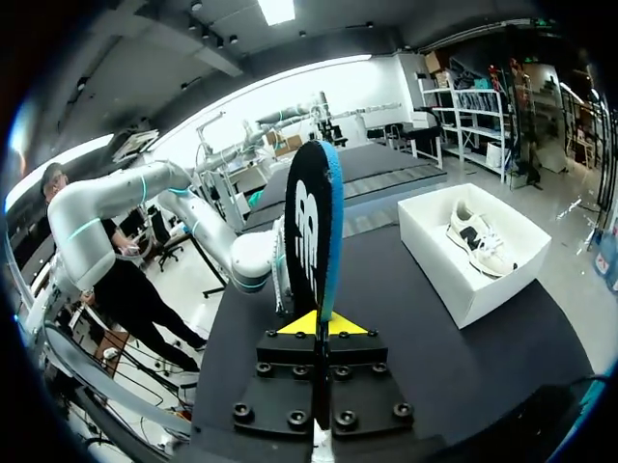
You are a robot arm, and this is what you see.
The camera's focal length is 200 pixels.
Input: how far is it the surface at (277, 375) to the surface at (209, 223)
Answer in a sentence.
Output: It comes to 1.7 ft.
Input: Does the surface at (209, 223) or the surface at (376, 119) sit farther from the camera? Answer in a sentence.
Output: The surface at (376, 119) sits farther back.
Input: Could you estimate how far the surface at (277, 375) is from the camera? Tell me briefly.
Output: Roughly 0.2 ft from the viewpoint.
Input: How much more distant than the surface at (402, 131) is the surface at (348, 88)? Tell me briefly.
Output: 2.4 ft, approximately.
Input: Quick check: how far is the surface at (167, 147) from the surface at (305, 126)? Tell me briefly.
Output: About 12.1 ft.
Input: Work out how far the surface at (167, 147) is from the camera's viewpoint. Tell me briefly.
Output: About 12.2 ft from the camera.
Input: what depth is the surface at (305, 126) at
Tell me briefly.
Output: 12.4 ft.
